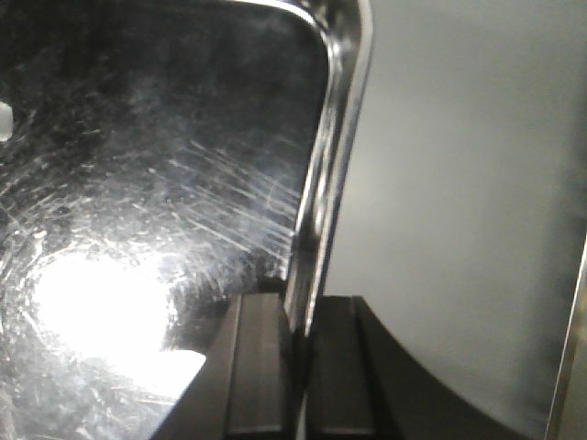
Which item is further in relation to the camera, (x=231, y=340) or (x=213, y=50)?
(x=213, y=50)

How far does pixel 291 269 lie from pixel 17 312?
85mm

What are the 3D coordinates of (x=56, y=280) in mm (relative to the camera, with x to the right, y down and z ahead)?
(-73, 23, 142)

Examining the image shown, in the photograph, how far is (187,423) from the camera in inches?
2.77

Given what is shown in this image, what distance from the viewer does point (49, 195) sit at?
14.4 centimetres

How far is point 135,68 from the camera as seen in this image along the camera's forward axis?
145 mm

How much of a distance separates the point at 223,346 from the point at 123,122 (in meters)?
0.086

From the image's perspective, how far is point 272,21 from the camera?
144mm

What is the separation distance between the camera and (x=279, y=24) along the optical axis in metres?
0.144

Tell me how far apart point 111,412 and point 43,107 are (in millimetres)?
97

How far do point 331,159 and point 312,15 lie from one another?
4.6 centimetres

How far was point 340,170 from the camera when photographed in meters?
0.147

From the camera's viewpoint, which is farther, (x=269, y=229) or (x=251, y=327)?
(x=269, y=229)

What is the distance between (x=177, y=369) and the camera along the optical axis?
0.140 m

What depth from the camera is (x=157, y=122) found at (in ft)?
0.475

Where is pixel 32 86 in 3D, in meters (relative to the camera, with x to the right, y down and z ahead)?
(-0.082, -0.037, 0.144)

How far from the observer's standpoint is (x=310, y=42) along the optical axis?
0.472 feet

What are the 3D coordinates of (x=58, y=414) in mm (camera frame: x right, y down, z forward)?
(-71, 64, 139)

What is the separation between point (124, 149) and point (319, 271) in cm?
7.3

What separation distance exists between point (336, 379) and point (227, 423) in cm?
2.2

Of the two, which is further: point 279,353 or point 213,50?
point 213,50
